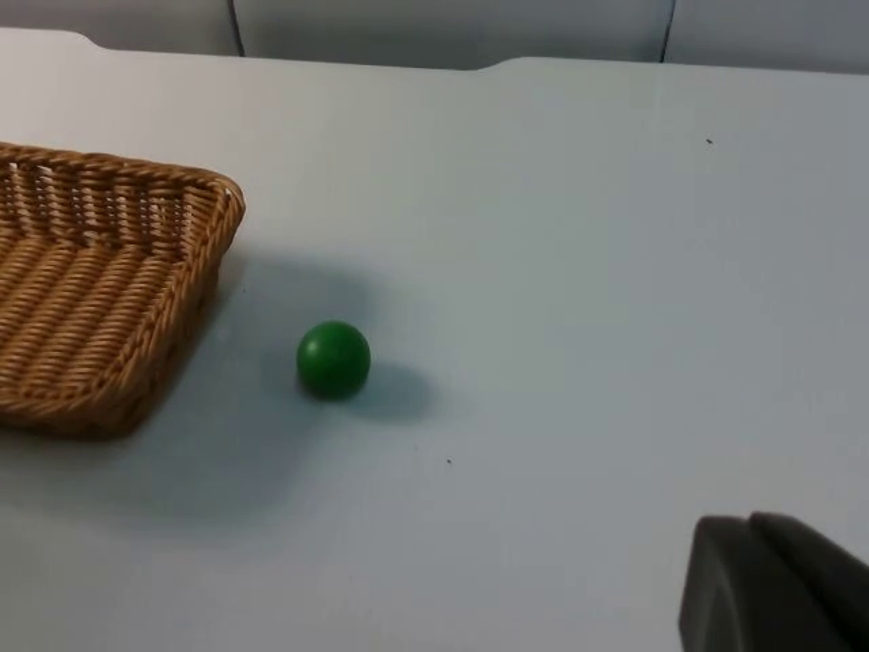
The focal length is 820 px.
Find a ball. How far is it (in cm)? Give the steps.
Position in the image: (333, 359)
Endpoints: (333, 321), (333, 401)
Apparent size = 401 - 321 = 80 px
Physical size ≈ 4.7 cm
Distance from the camera = focal length · physical size / apparent size = 820 · 4.7 / 80 = 48.2 cm
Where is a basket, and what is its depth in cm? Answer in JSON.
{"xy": [95, 285], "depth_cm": 54.7}
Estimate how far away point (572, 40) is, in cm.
79.8
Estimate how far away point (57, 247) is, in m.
0.576
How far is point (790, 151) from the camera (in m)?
0.659
